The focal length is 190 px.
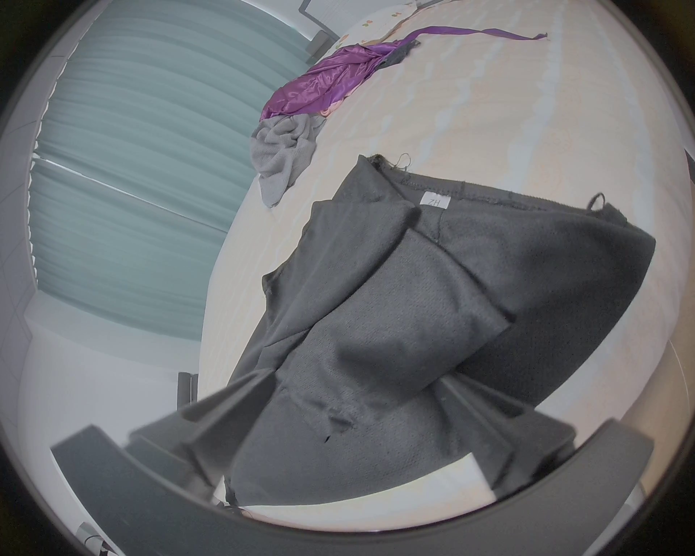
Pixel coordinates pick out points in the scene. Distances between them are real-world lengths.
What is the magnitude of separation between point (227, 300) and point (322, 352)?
49.5cm

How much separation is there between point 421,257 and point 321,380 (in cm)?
10.0

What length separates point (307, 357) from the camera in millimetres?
133

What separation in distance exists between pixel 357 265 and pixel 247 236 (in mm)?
502

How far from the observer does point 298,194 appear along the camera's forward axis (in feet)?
0.956

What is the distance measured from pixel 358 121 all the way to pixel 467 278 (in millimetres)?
277

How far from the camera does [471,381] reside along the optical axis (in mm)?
68

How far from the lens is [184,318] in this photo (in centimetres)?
170.7

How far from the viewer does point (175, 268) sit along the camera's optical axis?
1.383 metres

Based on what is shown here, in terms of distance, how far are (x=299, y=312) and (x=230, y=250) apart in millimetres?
795

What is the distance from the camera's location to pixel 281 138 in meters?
0.291

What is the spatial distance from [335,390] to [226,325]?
0.442 m

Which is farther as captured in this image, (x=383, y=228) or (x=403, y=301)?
(x=383, y=228)

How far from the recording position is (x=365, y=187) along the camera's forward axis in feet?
0.486

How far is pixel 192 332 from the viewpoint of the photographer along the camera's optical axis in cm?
186.1

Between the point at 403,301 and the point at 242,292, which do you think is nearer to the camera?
the point at 403,301

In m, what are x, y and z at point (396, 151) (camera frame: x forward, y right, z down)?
(0.150, 0.045, -0.117)

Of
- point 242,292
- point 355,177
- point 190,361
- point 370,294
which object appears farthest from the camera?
point 190,361

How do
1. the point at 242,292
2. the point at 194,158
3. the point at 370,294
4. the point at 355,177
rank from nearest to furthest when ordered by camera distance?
the point at 370,294 < the point at 355,177 < the point at 242,292 < the point at 194,158

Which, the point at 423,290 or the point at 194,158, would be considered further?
the point at 194,158

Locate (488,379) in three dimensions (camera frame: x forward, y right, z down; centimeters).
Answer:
(6.6, 6.4, 4.6)

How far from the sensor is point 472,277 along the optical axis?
77 mm

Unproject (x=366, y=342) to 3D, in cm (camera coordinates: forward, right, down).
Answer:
(10.1, 1.1, 3.6)
